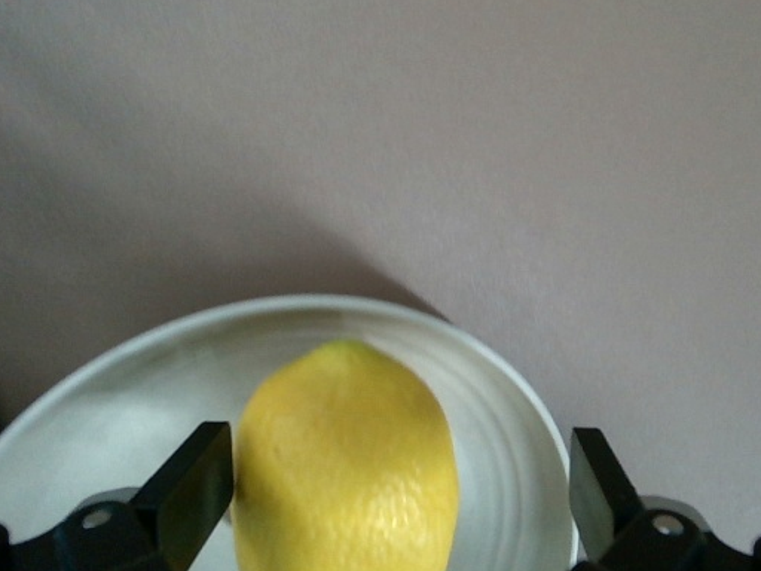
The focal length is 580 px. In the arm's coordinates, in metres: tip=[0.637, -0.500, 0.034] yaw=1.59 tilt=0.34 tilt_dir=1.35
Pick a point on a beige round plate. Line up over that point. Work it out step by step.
Beige round plate: pixel (516, 470)
Where the gripper would land: (402, 454)
Offset right in the picture ≈ 0.046 m
Offset up in the picture ≈ -0.028 m
Picture right, in the arm's axes = (cos(yaw), sin(yaw)) = (cos(1.59), sin(1.59)) = (-0.019, 1.000)
Picture up, in the arm's axes = (-sin(yaw), cos(yaw)) = (-1.000, -0.019)
Move = offset right × picture right + offset up × picture up = 0.046 × (-0.019, 1.000) + (-0.028) × (-1.000, -0.019) = (0.027, 0.047) m
Goal = tip + move = (0.637, -0.500) + (0.027, 0.047) = (0.664, -0.453) m
Length of the move = √(0.027² + 0.047²) = 0.054 m
Already lined up (within 0.02 m)? 0.054 ≥ 0.02, so no
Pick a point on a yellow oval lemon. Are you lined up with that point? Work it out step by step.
Yellow oval lemon: pixel (347, 470)
Where the gripper would land: (402, 454)
Offset right in the picture ≈ -0.020 m
Offset up in the picture ≈ 0.012 m (measured parallel to the ground, though from here the point appears below the landing spot)
Picture right, in the arm's axes = (cos(yaw), sin(yaw)) = (cos(1.59), sin(1.59)) = (-0.019, 1.000)
Picture up, in the arm's axes = (-sin(yaw), cos(yaw)) = (-1.000, -0.019)
Move = offset right × picture right + offset up × picture up = -0.020 × (-0.019, 1.000) + 0.012 × (-1.000, -0.019) = (-0.012, -0.020) m
Goal = tip + move = (0.637, -0.500) + (-0.012, -0.020) = (0.625, -0.520) m
Length of the move = √((-0.012)² + (-0.020)²) = 0.023 m
Lined up (within 0.02 m)? 0.023 ≥ 0.02, so no
